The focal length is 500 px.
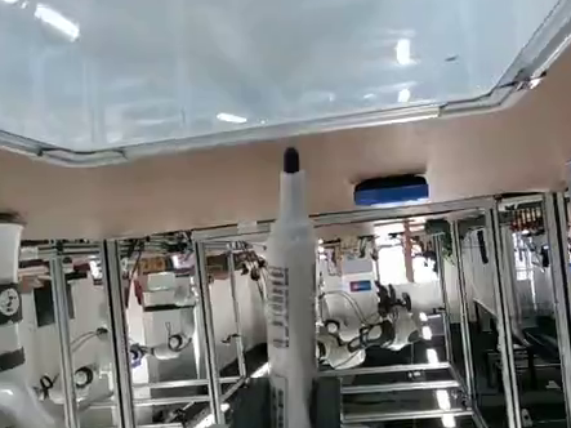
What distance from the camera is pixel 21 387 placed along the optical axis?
27.95 inches

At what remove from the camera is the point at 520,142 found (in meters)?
0.517

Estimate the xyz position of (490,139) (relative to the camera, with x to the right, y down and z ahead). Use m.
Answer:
(0.201, -0.073, 0.481)

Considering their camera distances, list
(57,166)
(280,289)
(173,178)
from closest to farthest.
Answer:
(280,289), (57,166), (173,178)

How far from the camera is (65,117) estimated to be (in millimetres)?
270

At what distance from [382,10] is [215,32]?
0.199 feet

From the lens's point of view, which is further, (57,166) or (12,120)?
(57,166)

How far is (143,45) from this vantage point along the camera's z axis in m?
0.194

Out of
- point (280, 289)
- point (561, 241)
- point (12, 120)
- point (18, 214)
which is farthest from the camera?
point (561, 241)

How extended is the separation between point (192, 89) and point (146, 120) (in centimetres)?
5.5

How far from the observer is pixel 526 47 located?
0.221 meters

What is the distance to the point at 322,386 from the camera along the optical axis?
0.137m

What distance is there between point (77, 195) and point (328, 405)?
1.651 ft

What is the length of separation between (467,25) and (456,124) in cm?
21.4

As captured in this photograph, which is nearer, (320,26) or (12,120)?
(320,26)

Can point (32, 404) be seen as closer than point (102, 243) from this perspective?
Yes

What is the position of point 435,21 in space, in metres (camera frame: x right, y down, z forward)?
(0.057, -0.074, 0.192)

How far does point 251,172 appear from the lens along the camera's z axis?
0.524 meters

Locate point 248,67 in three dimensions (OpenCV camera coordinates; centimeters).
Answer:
(-1.6, -6.4, 22.4)

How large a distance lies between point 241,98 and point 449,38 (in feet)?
0.355

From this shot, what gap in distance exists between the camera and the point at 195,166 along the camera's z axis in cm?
46.4

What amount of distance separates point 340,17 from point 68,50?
10.0 cm

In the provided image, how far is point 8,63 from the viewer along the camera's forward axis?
0.199 m
